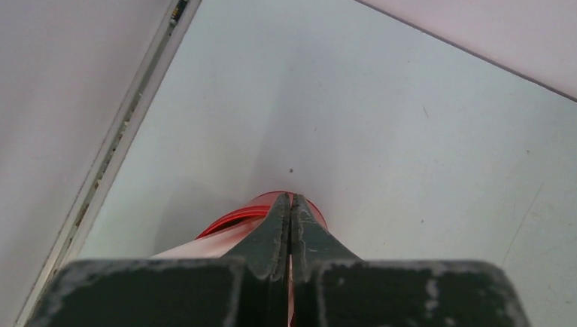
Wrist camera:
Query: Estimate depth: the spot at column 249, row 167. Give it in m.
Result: 0.358 meters
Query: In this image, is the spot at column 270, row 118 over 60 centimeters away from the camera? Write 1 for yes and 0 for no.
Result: 0
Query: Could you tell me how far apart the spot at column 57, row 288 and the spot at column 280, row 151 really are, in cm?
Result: 32.5 centimeters
